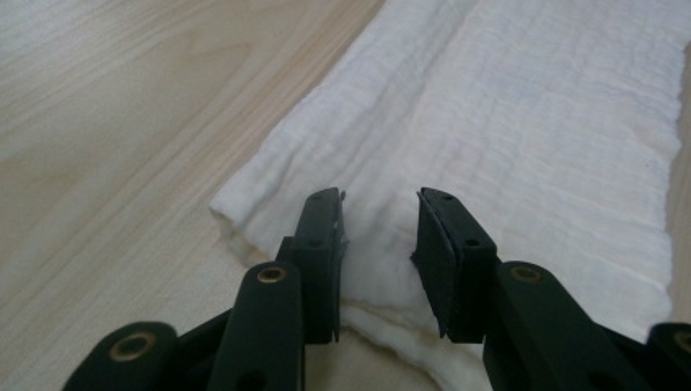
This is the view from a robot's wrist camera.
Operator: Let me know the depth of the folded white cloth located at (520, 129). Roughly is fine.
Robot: 149 mm.
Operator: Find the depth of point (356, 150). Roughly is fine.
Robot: 109 mm.
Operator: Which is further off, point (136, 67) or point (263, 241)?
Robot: Point (136, 67).
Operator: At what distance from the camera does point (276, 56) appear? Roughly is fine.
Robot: 150 mm.
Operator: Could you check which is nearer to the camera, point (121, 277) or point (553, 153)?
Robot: Point (121, 277).
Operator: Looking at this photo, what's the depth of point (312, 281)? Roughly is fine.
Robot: 71 mm.
